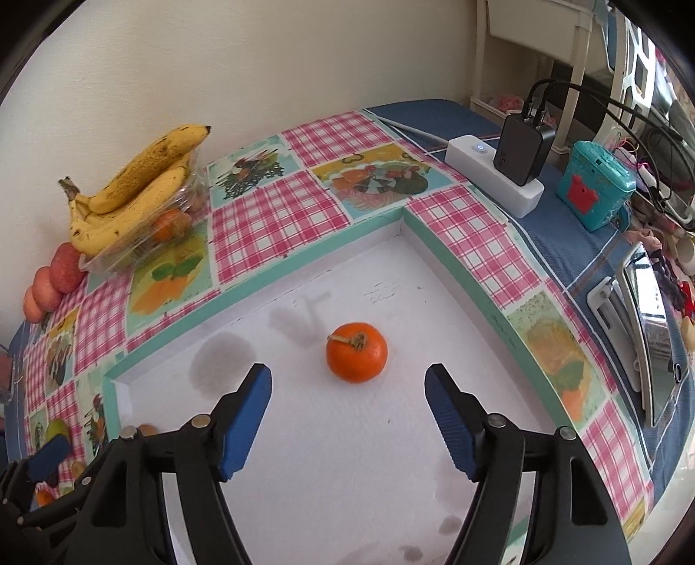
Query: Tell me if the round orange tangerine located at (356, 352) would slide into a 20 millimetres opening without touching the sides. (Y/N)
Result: N
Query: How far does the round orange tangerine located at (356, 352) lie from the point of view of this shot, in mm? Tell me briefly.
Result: Estimated at 141 millimetres.
